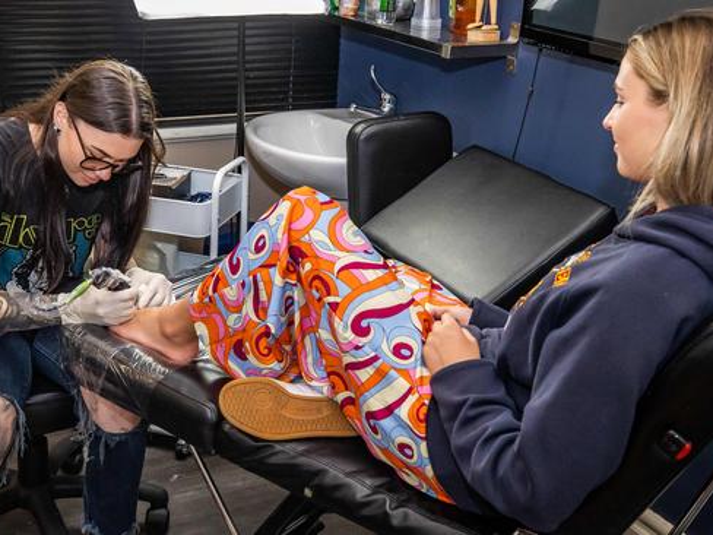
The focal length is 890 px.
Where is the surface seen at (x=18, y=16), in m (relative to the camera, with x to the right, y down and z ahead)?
(-0.91, -0.67, 2.38)

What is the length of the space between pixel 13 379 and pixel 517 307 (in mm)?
932

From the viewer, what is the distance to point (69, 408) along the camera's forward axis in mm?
1690

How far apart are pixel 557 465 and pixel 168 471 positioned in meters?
1.42

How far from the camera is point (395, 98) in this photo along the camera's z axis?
8.90ft

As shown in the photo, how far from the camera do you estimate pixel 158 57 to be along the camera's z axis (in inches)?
104

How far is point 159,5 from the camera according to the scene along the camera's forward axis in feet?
6.81

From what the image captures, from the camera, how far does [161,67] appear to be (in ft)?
8.72

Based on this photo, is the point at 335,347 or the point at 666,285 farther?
the point at 335,347

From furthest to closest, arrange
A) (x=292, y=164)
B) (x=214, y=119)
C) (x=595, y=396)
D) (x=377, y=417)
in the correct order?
(x=214, y=119)
(x=292, y=164)
(x=377, y=417)
(x=595, y=396)

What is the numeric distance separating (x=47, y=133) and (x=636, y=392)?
3.87 ft

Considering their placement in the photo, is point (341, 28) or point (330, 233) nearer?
point (330, 233)

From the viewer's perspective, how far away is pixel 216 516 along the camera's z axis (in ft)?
6.98

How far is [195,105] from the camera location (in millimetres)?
2742

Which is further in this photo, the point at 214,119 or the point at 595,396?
the point at 214,119

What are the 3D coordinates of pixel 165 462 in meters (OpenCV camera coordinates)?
(-0.50, 0.51, 2.31)

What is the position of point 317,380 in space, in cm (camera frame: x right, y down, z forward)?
(-6, 18, 144)

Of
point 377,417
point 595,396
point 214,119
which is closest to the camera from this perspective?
point 595,396

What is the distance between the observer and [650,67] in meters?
1.13

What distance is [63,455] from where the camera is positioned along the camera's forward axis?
7.09 feet

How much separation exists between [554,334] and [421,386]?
28 cm

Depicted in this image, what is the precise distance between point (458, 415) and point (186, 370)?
0.47 meters

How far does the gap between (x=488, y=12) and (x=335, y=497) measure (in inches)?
55.8
